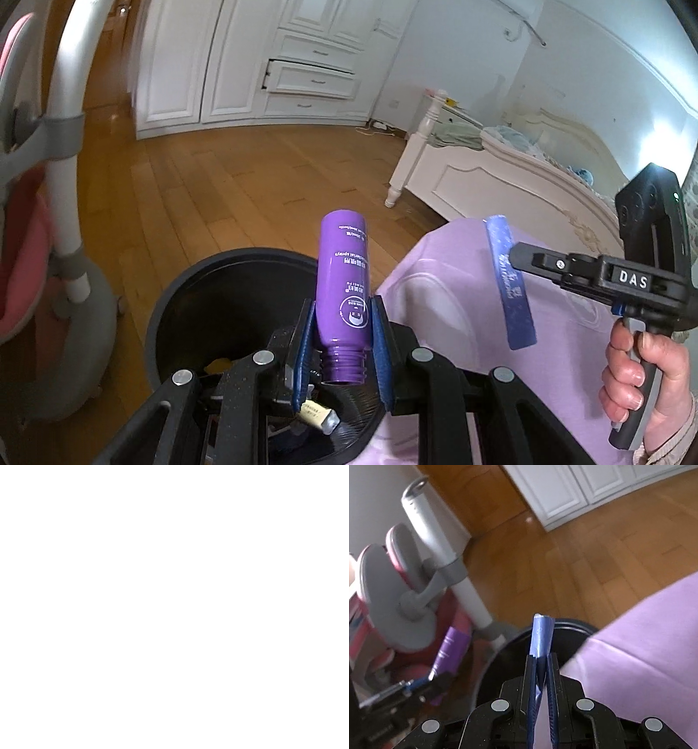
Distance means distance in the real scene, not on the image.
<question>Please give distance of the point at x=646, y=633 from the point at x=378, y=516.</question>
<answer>Estimated: 2222 millimetres.</answer>
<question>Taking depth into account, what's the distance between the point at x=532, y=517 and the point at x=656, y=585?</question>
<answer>1891 millimetres</answer>
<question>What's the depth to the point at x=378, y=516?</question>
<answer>Roughly 1605 millimetres from the viewpoint.</answer>
